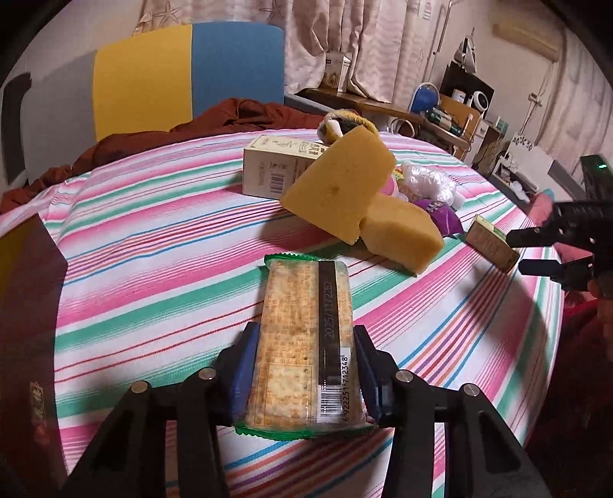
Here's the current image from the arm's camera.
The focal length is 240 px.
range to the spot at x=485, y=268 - 200 mm
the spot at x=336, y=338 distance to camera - 103 mm
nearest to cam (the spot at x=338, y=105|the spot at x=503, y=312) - The spot at x=503, y=312
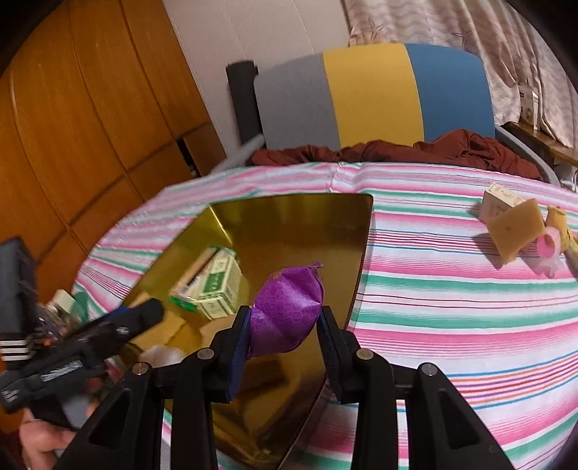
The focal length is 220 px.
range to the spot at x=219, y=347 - 84 mm
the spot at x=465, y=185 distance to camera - 286 mm
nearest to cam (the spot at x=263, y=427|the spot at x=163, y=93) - The spot at x=263, y=427
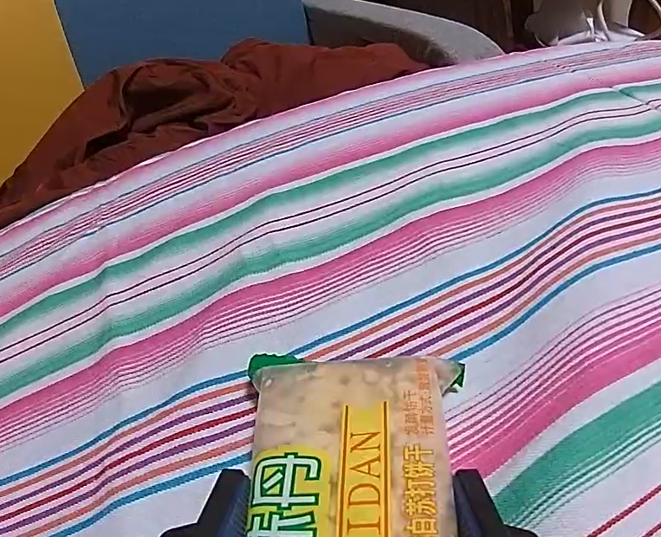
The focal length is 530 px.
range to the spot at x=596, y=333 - 151 mm
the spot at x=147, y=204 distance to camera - 285 mm
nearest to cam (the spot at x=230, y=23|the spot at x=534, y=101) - The spot at x=534, y=101
